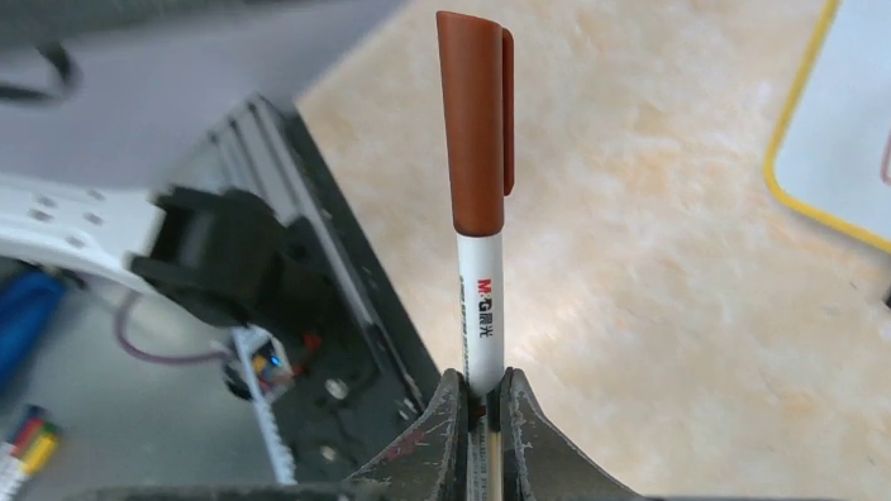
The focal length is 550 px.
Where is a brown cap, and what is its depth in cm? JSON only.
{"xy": [472, 39], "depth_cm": 9.9}
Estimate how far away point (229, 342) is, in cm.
51.1
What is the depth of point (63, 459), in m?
0.551
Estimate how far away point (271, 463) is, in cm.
44.5
